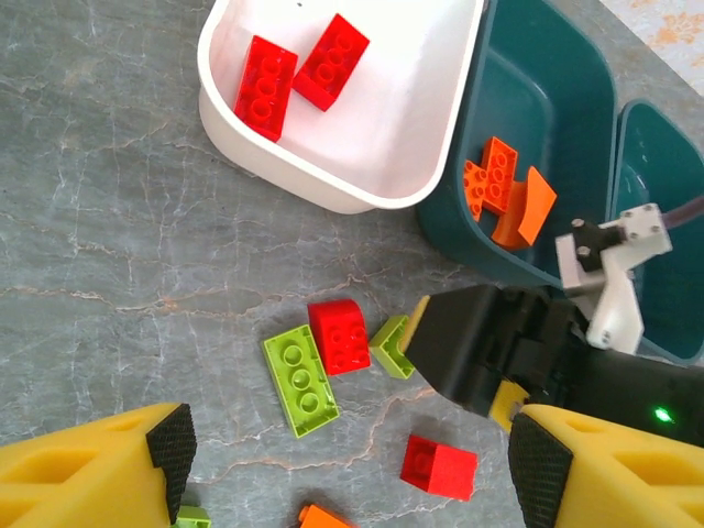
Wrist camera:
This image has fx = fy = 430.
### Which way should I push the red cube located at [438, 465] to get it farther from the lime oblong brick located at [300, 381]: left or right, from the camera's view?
right

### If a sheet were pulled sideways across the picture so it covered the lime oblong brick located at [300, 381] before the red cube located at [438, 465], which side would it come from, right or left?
left

